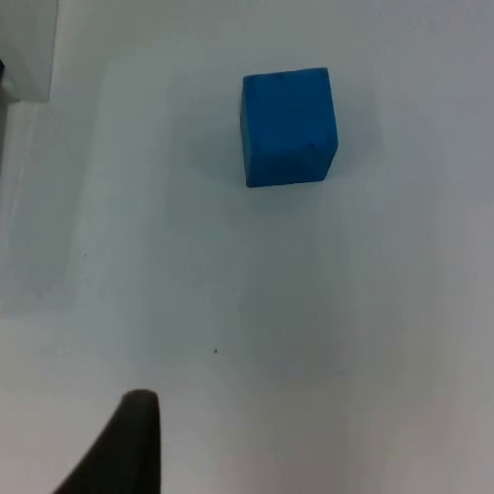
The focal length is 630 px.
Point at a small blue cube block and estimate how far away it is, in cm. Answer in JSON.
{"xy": [286, 113], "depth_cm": 35.5}
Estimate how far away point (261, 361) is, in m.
0.363
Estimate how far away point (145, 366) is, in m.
0.366
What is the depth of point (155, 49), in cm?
43.2
